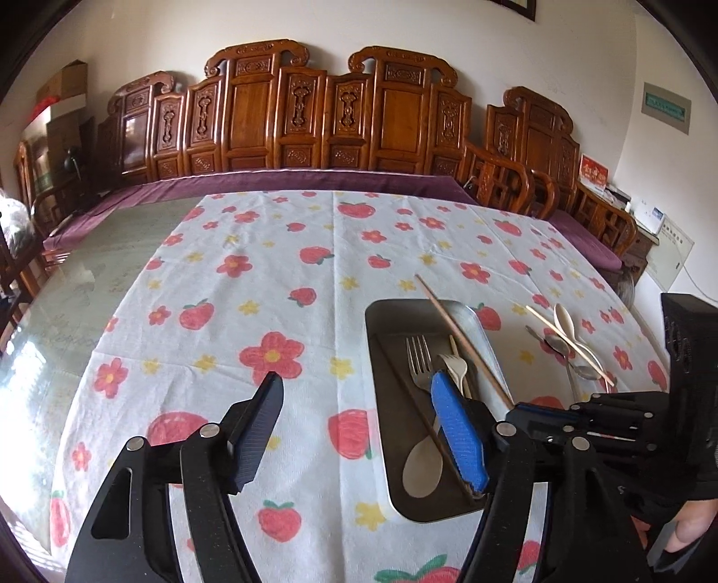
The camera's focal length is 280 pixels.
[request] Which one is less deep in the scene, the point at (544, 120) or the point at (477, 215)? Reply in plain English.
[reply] the point at (477, 215)
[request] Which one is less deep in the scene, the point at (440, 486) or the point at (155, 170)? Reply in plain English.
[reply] the point at (440, 486)
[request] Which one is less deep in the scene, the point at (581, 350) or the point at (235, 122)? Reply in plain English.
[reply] the point at (581, 350)
